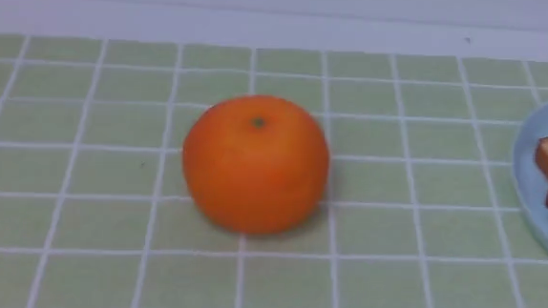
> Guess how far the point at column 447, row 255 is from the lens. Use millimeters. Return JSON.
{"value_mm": 458}
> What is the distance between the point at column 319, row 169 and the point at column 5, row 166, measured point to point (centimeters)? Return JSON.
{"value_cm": 17.5}
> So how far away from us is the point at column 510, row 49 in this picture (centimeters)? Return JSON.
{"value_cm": 60.1}
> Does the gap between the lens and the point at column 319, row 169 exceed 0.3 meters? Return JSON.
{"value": true}
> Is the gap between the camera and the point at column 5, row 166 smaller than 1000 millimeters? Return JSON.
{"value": true}
